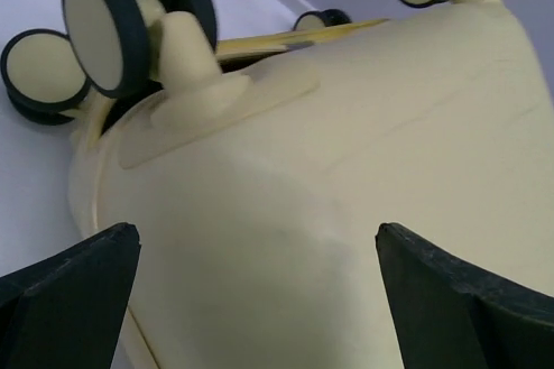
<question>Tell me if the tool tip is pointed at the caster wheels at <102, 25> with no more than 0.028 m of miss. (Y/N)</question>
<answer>N</answer>
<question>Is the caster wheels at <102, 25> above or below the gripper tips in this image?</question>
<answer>Above.</answer>
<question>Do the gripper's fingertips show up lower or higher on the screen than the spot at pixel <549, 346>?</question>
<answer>Higher.</answer>
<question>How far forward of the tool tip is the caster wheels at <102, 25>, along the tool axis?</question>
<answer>Approx. 2.9 in.</answer>
